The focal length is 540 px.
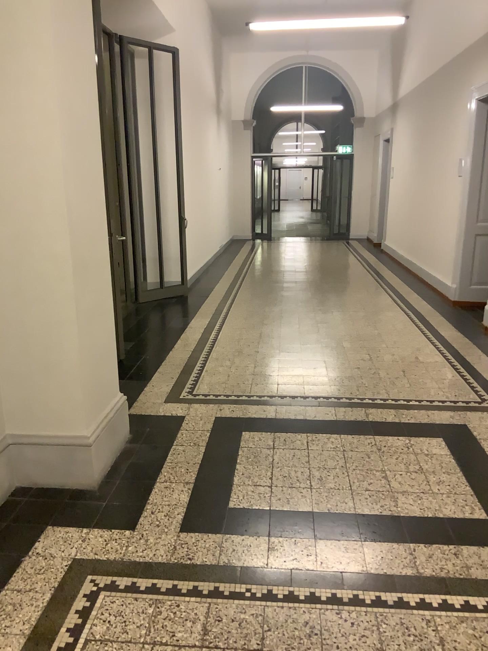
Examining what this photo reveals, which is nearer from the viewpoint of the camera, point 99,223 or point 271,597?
point 271,597

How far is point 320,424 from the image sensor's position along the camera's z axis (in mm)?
3463

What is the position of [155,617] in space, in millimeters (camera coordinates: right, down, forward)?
(-314, 1069, 1927)

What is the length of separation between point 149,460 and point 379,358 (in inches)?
93.4

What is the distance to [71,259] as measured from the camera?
254 cm

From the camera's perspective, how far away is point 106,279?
2938 mm

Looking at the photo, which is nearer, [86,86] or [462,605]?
[462,605]

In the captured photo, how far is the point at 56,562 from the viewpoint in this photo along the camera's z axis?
7.23ft

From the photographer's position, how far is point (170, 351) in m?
4.84

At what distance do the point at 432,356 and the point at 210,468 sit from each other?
2544 mm

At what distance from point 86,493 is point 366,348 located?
2952 mm

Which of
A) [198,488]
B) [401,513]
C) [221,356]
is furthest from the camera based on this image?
[221,356]

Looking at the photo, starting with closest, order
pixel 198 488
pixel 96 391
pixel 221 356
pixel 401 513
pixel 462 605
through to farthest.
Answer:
pixel 462 605 < pixel 401 513 < pixel 198 488 < pixel 96 391 < pixel 221 356

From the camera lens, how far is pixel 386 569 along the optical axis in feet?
7.07

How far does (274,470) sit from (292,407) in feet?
2.81

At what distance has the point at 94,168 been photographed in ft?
9.04

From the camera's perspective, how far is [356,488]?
2.73 meters

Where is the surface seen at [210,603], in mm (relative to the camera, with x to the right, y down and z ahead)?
(-118, 1048, 1992)

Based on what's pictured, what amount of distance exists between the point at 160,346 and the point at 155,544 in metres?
2.76

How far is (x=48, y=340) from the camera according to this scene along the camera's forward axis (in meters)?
2.62

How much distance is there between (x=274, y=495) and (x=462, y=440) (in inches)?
50.0

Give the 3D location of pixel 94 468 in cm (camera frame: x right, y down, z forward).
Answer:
(-77, 77, 278)
